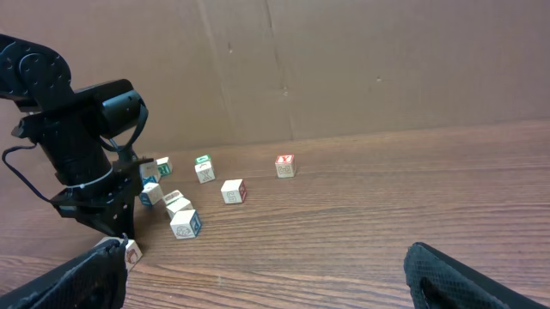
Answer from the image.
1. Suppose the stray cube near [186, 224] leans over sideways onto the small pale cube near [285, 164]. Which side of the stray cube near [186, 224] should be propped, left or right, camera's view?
right
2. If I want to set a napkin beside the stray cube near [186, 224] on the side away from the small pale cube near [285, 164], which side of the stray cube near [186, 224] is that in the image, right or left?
left
